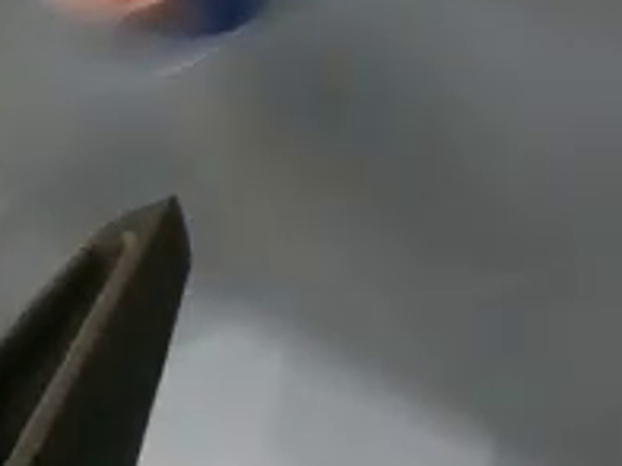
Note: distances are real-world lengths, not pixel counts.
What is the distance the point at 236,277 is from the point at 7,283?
7.4 cm

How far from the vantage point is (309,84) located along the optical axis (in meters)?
0.372

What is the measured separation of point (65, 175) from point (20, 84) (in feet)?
0.149

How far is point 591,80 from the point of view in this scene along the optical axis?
0.349m

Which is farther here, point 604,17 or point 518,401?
point 604,17

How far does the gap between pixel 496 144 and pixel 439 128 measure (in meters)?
0.021

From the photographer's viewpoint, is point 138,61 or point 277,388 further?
point 138,61

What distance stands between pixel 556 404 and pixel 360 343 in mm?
63

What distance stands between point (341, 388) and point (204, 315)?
0.168 ft

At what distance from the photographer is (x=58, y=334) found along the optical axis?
0.105m

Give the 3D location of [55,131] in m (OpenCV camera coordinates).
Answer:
(-0.085, -0.035, 0.383)

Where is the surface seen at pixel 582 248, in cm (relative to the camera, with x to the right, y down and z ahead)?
(8.6, 0.5, 32.0)

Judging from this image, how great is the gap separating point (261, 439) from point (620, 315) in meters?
0.114

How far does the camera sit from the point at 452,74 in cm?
36.1

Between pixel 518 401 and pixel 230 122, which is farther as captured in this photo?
pixel 230 122

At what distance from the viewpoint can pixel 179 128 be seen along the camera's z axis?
1.225ft

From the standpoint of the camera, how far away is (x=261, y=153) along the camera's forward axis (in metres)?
0.361

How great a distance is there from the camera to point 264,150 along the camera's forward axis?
361mm

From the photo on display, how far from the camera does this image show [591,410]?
294 mm

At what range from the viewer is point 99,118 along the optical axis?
1.252 ft

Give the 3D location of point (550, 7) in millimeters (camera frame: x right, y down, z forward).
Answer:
(86, -81, 367)
